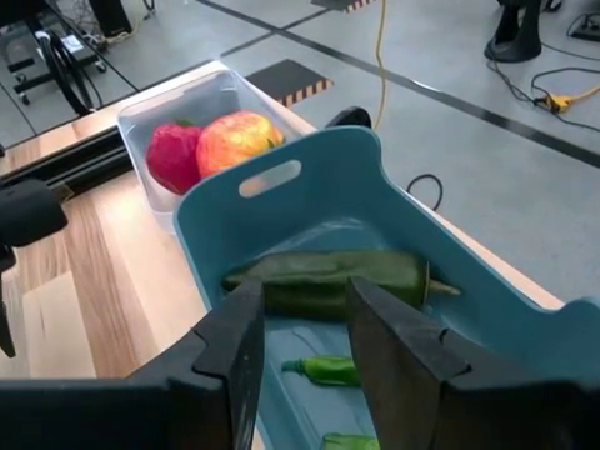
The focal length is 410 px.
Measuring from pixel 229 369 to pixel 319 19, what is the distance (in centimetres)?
323.2

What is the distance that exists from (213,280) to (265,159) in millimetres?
88

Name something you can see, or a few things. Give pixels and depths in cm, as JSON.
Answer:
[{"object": "red-yellow apple", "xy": [235, 138], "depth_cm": 29.8}, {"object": "long green pepper", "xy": [326, 281], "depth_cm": 25.4}, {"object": "teal bin", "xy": [488, 311], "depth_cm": 22.8}, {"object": "red fruit", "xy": [171, 158], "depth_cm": 33.1}, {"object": "pale grey bin", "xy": [189, 106], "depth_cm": 41.3}]

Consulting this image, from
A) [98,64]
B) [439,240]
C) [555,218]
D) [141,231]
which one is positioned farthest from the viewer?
[98,64]

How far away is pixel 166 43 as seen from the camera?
3031mm

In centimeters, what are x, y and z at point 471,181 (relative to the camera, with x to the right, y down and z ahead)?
(62.2, -15.7, 153.2)

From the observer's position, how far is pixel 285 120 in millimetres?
332

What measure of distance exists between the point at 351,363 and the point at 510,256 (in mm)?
1202

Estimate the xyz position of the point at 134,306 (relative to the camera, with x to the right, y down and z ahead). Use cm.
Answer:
(-12.6, 6.2, 29.9)

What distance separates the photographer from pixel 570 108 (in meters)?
1.758

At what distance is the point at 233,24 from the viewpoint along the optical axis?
10.112 ft

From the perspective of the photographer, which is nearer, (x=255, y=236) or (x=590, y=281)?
(x=255, y=236)

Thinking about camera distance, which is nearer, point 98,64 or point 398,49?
point 398,49

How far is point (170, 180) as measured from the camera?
1.096ft

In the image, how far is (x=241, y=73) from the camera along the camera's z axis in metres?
2.477

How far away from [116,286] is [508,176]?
1.515 meters

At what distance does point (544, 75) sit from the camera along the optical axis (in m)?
1.955

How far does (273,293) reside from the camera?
0.865 feet
